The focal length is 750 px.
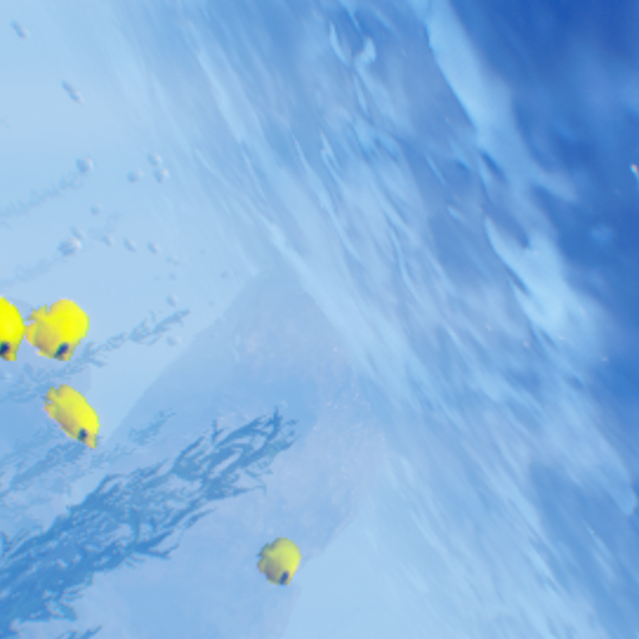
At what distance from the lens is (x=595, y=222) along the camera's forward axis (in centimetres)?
1164

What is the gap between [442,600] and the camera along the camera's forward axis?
43.0 m

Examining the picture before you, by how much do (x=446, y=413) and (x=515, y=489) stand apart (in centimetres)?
339

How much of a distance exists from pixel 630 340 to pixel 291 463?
67.5 feet

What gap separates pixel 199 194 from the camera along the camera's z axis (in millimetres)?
43790

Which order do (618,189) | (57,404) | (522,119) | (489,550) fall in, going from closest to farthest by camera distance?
(57,404), (618,189), (522,119), (489,550)

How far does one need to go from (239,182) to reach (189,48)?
5.88 meters

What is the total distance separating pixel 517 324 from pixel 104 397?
206 ft

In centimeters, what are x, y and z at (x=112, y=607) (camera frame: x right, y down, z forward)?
(-741, 1050, 2666)

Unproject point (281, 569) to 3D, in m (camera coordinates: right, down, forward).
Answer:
(-0.40, 2.82, 8.15)

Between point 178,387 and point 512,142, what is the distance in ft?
83.9

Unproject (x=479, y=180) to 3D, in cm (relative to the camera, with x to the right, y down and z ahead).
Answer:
(303, -248, 1429)

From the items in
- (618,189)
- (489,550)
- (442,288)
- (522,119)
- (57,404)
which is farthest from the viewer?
(489,550)

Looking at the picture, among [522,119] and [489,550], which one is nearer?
[522,119]

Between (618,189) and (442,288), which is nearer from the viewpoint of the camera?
(618,189)

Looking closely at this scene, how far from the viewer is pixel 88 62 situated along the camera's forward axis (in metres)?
56.1

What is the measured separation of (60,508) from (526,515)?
1671 centimetres

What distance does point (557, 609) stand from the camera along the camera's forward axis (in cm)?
2333

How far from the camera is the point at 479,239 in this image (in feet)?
50.7

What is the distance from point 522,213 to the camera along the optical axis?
13.5 metres

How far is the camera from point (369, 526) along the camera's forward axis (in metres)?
55.1

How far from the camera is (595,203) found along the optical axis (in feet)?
37.5
